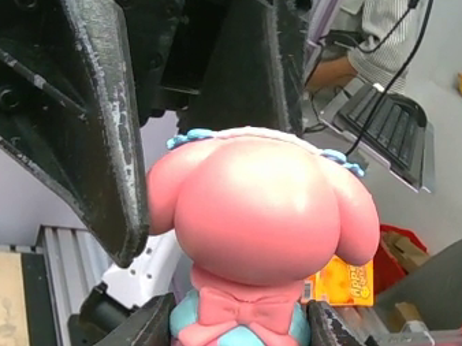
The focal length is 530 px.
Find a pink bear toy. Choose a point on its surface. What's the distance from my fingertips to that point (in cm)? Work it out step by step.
Where the fingertips would meet: at (240, 307), depth ≈ 14.8 cm
Pink bear toy: at (263, 207), depth ≈ 11.7 cm
Forward = object depth - fingertip depth = 11.7 - 14.8 = -3.1 cm
Right of the fingertips ≈ 0.7 cm
Down from the fingertips ≈ -2.7 cm
Straight-line distance = sqrt(forward^2 + right^2 + down^2) = sqrt((-3.1)^2 + 0.7^2 + (-2.7)^2) = 4.2 cm
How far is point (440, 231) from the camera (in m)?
2.584
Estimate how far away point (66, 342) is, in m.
0.696
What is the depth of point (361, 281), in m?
0.985
